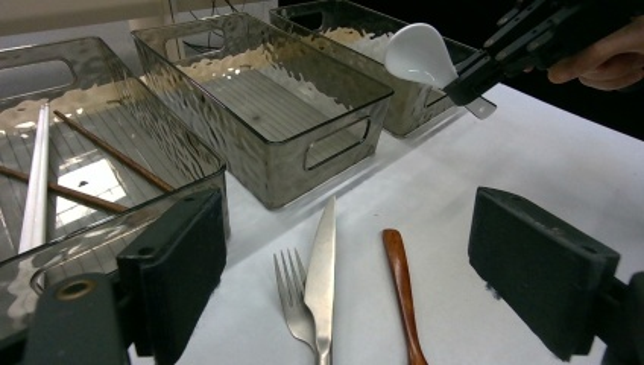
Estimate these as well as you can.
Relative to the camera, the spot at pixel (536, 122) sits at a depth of 18 in.
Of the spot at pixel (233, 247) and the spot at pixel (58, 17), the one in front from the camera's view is the spot at pixel (233, 247).
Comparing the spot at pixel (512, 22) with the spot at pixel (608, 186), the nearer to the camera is the spot at pixel (512, 22).
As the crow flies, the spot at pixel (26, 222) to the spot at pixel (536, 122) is 23 in.
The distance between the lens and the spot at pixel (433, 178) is 14 in.
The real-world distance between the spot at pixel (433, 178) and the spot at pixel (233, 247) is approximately 9 in.
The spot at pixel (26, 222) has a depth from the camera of 10 in.
